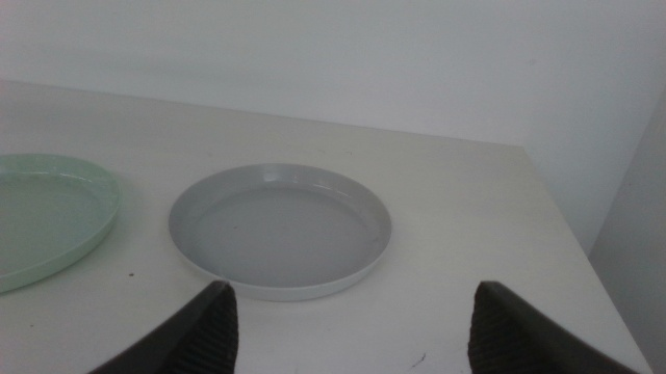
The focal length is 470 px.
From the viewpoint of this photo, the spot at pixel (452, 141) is 63.1 centimeters away.
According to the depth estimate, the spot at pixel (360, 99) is 62.6 centimeters from the camera.
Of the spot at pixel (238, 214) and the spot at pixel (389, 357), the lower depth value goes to the spot at pixel (389, 357).
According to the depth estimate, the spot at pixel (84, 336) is 29.9 centimeters from the camera.
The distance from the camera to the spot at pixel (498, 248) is 42.9 centimeters.
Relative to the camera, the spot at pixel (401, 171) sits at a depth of 54.0 centimeters.
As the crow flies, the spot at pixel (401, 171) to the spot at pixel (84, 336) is 35.4 centimeters.
